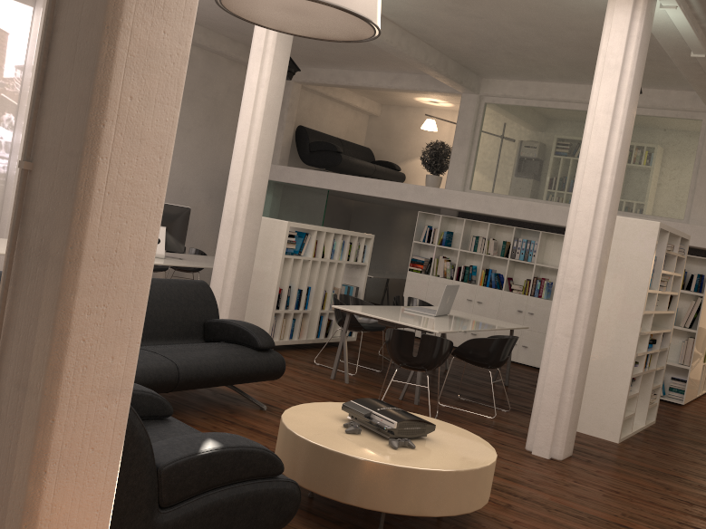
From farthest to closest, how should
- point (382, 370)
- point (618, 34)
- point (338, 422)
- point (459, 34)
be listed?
point (459, 34)
point (382, 370)
point (618, 34)
point (338, 422)

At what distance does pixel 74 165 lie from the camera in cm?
285

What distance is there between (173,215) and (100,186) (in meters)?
10.3

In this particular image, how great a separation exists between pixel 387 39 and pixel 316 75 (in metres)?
5.49

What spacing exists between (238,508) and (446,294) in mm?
7393

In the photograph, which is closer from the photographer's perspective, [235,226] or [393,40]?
[235,226]

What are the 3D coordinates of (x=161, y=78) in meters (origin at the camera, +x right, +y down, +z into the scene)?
(-0.71, -0.69, 3.01)

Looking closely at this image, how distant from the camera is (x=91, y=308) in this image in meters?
2.94

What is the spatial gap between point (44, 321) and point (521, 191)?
44.1 feet

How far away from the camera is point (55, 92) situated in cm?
293

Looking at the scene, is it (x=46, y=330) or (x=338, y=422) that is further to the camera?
(x=338, y=422)

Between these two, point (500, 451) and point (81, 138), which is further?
point (500, 451)

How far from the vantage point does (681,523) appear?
6.88 metres

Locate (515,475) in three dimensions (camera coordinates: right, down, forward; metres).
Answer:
(1.52, 1.97, 7.49)

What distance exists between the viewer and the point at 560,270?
8368 mm

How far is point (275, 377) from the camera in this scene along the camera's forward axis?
8358 mm

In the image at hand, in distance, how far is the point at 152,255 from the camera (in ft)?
10.3

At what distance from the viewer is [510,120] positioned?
15712mm

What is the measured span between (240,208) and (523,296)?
20.4 feet

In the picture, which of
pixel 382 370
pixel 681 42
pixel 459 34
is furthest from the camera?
pixel 459 34

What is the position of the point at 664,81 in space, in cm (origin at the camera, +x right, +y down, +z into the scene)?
(527, -310, 1335)

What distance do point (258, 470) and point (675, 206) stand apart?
38.1ft

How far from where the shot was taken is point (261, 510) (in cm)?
441
